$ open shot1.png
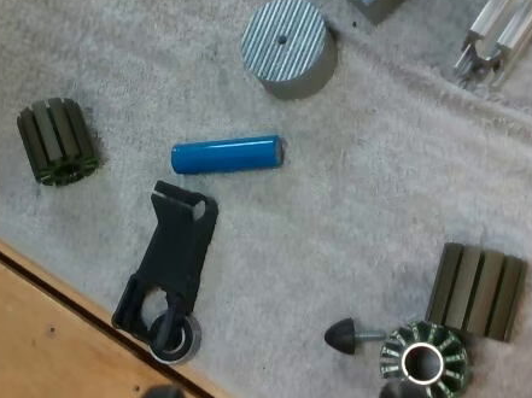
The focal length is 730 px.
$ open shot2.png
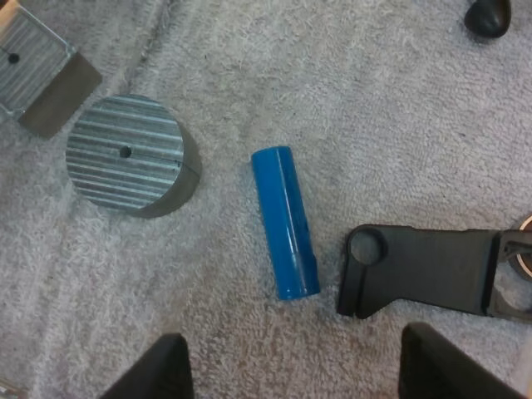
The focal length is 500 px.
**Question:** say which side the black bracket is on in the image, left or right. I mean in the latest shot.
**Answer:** right

